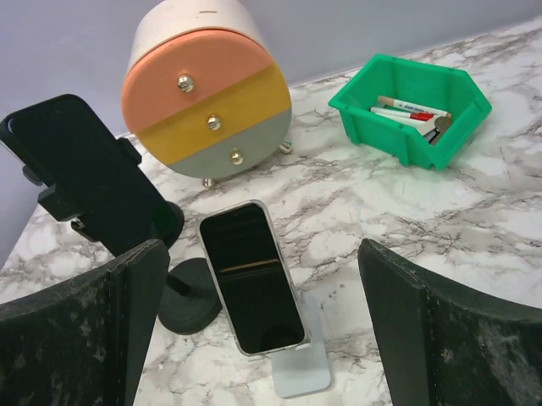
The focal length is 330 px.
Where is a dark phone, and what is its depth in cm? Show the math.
Pixel: (241, 249)
Edges: (228, 211), (276, 349)
Span in pixels = √((276 − 228)² + (349 − 211)²) = 146 px
Physical span ≈ 14.5 cm
Depth = focal length × physical span / span in pixels = 330 × 14.5 / 146 = 32.8 cm
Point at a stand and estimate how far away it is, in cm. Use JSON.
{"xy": [190, 304], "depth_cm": 45.9}
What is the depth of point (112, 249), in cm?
26.2
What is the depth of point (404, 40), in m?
0.602
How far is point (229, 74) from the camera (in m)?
0.423
